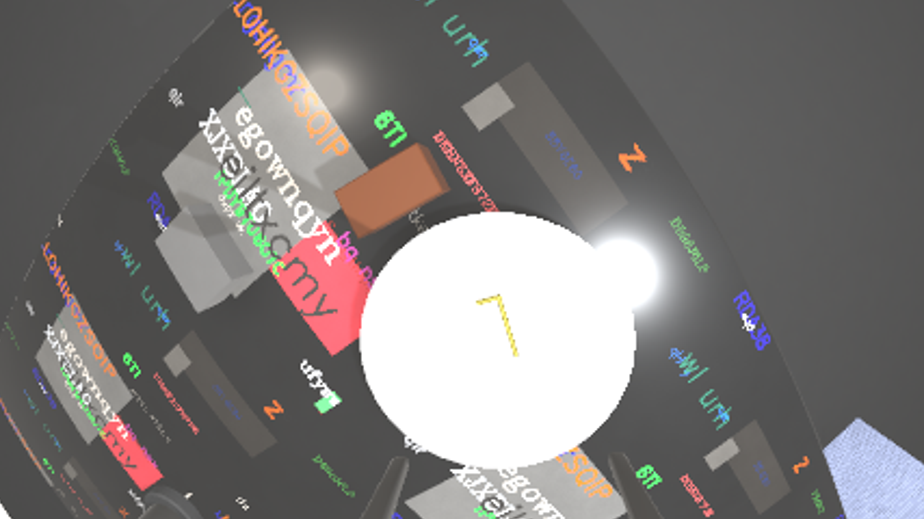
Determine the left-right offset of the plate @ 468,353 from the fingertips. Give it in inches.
1.1 inches left.
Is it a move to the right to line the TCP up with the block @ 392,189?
No.
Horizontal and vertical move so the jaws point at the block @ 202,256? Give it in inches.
9.5 inches left and 1.6 inches up.
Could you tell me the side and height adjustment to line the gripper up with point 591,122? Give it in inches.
2.6 inches right and 5.6 inches up.
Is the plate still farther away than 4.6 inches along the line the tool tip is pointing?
Yes.
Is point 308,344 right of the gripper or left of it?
Left.
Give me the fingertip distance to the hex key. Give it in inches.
8.1 inches.
